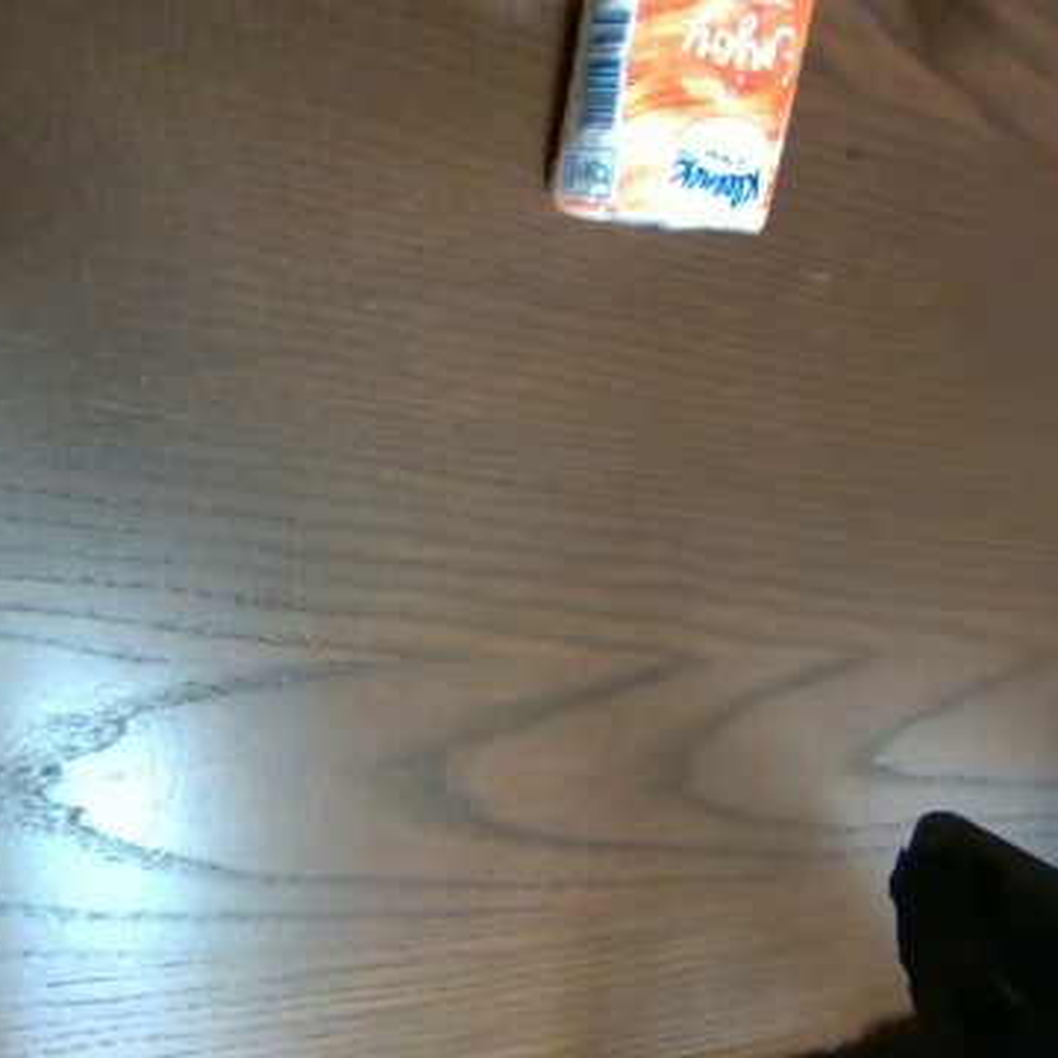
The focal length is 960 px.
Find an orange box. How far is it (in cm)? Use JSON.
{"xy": [689, 63], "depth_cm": 22.0}
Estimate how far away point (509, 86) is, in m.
0.240
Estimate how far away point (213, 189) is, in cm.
21.9
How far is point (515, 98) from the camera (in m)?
0.241
